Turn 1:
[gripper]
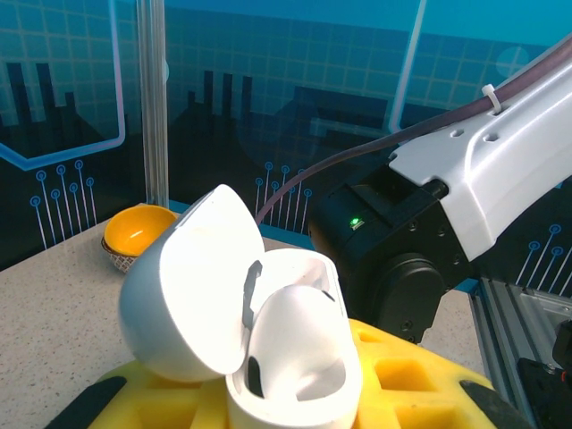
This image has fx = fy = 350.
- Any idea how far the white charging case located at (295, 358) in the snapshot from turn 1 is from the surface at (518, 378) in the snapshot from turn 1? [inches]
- 20.7in
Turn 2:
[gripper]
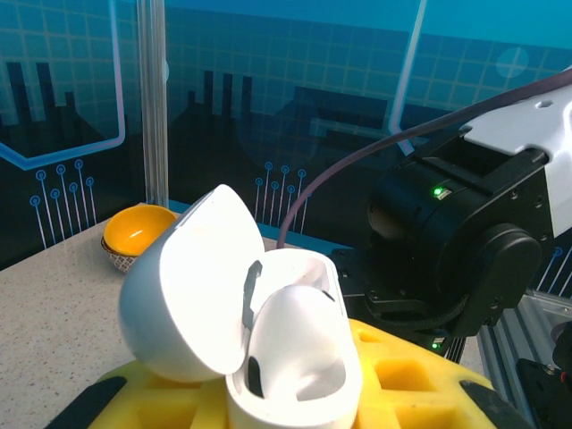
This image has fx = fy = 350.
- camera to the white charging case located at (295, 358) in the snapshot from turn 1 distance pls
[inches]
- 2.4in
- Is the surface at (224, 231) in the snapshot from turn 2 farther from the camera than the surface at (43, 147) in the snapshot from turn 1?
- no
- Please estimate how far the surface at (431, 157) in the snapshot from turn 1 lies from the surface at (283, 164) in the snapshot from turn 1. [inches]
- 21.7in
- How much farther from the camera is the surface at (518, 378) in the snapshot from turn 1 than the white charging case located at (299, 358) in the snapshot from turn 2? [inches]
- 15.1in
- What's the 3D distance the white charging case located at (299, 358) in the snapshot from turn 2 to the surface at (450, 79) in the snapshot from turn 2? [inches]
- 24.6in
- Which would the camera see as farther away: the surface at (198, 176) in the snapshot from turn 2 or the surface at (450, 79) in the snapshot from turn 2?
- the surface at (198, 176) in the snapshot from turn 2
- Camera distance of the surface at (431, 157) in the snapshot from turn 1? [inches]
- 7.1in
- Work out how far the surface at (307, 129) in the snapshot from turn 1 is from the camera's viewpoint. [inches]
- 26.6in
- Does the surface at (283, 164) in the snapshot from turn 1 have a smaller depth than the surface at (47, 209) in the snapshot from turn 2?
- no
